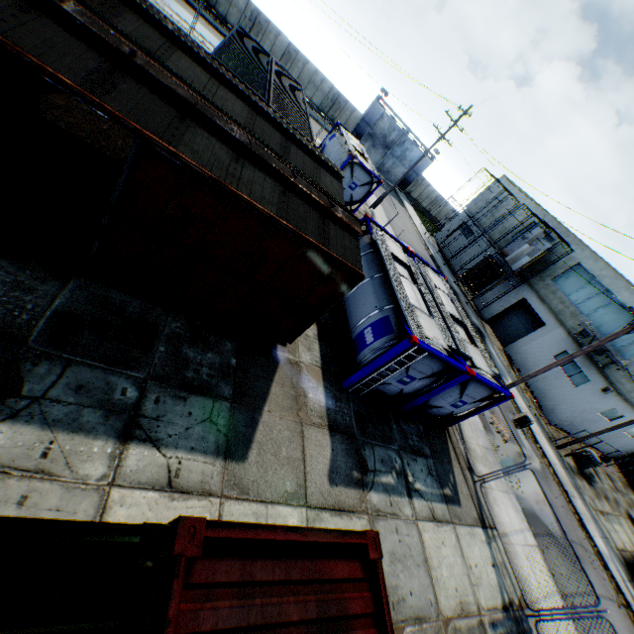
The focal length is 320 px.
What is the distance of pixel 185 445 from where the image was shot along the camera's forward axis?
6125mm

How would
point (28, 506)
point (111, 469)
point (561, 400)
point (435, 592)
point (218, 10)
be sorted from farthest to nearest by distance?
point (218, 10), point (561, 400), point (435, 592), point (111, 469), point (28, 506)

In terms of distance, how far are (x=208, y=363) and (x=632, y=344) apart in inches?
1132

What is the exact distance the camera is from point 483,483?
12.7 metres

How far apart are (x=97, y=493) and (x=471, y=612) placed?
31.5 ft

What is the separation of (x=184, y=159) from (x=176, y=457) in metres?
5.32

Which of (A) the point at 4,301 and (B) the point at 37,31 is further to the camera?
(A) the point at 4,301

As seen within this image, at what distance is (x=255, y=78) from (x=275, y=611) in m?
18.8

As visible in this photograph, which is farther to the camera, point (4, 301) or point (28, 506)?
point (4, 301)

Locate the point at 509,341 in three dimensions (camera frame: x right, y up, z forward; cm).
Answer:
(1774, -223, 2919)

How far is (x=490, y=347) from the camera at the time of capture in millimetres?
26766

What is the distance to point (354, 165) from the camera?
20.4 metres

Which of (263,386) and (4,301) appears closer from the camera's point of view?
(4,301)

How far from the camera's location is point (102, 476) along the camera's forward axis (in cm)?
502

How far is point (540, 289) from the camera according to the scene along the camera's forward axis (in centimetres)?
2839

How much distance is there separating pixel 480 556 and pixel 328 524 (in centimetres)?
630

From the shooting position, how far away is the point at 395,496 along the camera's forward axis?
9016mm

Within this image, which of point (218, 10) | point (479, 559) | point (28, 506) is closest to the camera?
point (28, 506)

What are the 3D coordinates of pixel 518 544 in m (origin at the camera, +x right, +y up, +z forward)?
(7.46, -8.42, 11.73)

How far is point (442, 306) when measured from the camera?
1265 centimetres

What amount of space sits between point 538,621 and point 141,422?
41.4 feet

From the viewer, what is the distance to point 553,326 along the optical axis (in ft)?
87.1

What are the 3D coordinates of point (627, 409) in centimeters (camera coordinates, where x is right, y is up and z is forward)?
(2304, -687, 2352)
